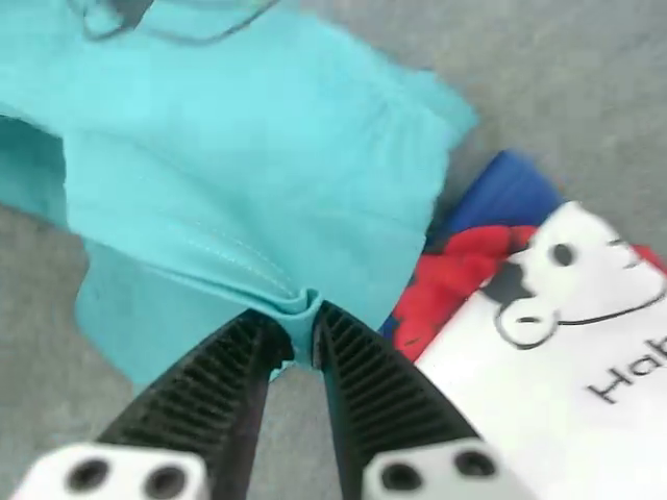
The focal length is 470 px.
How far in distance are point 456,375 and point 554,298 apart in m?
0.058

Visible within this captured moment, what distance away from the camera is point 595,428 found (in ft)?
0.755

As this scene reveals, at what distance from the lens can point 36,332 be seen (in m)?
0.258

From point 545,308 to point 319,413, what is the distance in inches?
5.44

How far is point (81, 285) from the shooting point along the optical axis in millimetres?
257

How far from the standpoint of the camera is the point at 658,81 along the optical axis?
0.888 feet

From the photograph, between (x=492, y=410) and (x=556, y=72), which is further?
(x=556, y=72)

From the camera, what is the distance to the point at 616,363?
225 millimetres

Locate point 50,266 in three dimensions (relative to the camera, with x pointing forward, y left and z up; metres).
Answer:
(0.254, 0.148, -0.011)

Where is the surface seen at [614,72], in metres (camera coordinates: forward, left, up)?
(0.268, -0.162, 0.098)

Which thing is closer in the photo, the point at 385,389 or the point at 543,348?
the point at 385,389

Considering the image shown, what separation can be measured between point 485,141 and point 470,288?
8.7 cm

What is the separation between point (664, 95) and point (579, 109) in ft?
0.172

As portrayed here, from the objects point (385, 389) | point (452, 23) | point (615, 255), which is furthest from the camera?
point (452, 23)

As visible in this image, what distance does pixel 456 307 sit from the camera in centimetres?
23.6

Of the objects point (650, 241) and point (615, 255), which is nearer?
point (615, 255)

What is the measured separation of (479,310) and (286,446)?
140 millimetres

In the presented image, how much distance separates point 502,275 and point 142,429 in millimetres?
183

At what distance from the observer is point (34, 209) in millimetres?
249

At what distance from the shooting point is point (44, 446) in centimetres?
26.7

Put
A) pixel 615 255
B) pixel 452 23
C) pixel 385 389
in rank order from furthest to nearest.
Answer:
1. pixel 452 23
2. pixel 615 255
3. pixel 385 389

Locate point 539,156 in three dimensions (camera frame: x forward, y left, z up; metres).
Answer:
(0.270, -0.120, 0.051)

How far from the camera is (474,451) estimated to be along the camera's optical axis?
77mm
